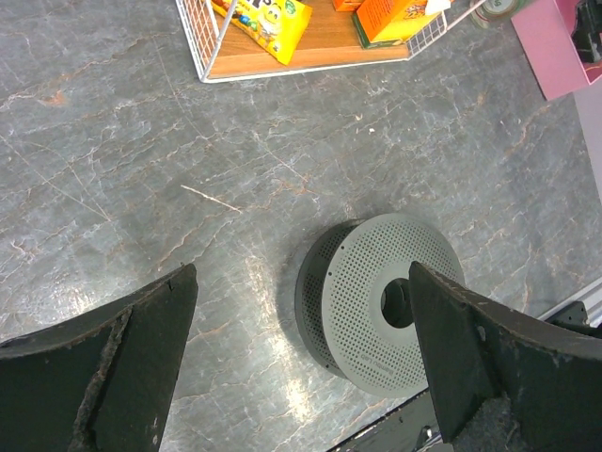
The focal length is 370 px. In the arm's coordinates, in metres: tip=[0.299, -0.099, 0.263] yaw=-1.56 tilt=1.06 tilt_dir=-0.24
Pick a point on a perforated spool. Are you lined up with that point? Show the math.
Perforated spool: pixel (377, 355)
Where the gripper would land if lowered straight down: (203, 277)
Offset right in the image ≈ 0.169 m
Offset up in the image ≈ -0.081 m
Image right, in the arm's axes = (cos(yaw), sin(yaw)) = (cos(-1.56), sin(-1.56)) = (0.011, -1.000)
Image up, in the arm's axes = (-sin(yaw), cos(yaw)) = (1.000, 0.011)
Move = offset right × image right + offset up × image up = 0.169 × (0.011, -1.000) + (-0.081) × (1.000, 0.011) = (-0.079, -0.170) m
Target = tip + move = (0.299, -0.099) + (-0.079, -0.170) = (0.220, -0.269) m
Length of the move = √((-0.079)² + (-0.170)²) = 0.187 m
Lined up (within 0.02 m)? 0.187 ≥ 0.02, so no
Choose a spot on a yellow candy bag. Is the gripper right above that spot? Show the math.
Yellow candy bag: pixel (275, 23)
Where the gripper would land if lowered straight down: (203, 277)
Offset right in the image ≈ 0.058 m
Offset up in the image ≈ 0.272 m
Image right, in the arm's axes = (cos(yaw), sin(yaw)) = (cos(-1.56), sin(-1.56)) = (0.011, -1.000)
Image up, in the arm's axes = (-sin(yaw), cos(yaw)) = (1.000, 0.011)
Move = offset right × image right + offset up × image up = 0.058 × (0.011, -1.000) + 0.272 × (1.000, 0.011) = (0.273, -0.055) m
Target = tip + move = (0.299, -0.099) + (0.273, -0.055) = (0.572, -0.154) m
Length of the move = √(0.273² + (-0.055)²) = 0.278 m
Lined up (within 0.02 m)? 0.278 ≥ 0.02, so no
